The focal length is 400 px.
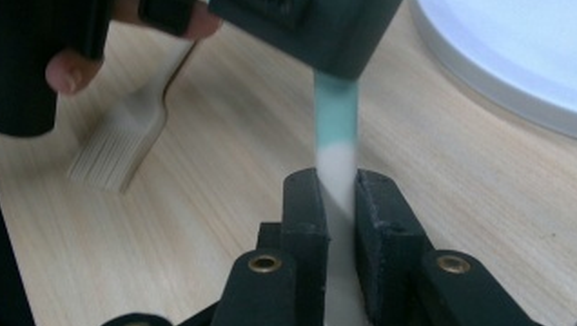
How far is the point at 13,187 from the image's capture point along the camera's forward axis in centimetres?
19.1

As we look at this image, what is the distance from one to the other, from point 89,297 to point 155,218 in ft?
0.13

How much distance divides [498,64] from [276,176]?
0.10 m

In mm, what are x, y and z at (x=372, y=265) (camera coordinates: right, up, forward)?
(17, -20, 77)

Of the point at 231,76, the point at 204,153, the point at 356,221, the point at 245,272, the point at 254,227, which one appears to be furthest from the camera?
the point at 231,76

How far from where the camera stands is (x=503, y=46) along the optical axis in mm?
160

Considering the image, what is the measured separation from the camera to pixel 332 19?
0.09 m

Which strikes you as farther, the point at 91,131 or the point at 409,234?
the point at 91,131

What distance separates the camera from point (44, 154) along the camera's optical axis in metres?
0.20

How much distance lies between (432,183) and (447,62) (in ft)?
0.19

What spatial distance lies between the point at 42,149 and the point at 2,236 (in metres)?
0.12

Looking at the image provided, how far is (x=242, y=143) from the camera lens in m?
0.17

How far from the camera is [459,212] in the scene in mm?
138

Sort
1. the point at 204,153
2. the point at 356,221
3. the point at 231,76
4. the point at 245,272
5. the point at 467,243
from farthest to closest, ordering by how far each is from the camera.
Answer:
the point at 231,76, the point at 204,153, the point at 467,243, the point at 356,221, the point at 245,272

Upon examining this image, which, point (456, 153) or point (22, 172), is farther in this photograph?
point (22, 172)

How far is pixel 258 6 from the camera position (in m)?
0.09

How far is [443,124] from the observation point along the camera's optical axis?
0.520 ft

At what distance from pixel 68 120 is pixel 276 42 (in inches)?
6.25

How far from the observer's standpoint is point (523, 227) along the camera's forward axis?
13.0cm

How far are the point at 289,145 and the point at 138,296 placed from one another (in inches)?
3.29

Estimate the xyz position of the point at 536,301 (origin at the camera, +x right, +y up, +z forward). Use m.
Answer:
(0.077, -0.043, 0.117)

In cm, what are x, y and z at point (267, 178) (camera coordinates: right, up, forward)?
(-0.8, -0.6, 16.3)

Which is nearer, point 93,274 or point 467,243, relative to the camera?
point 467,243
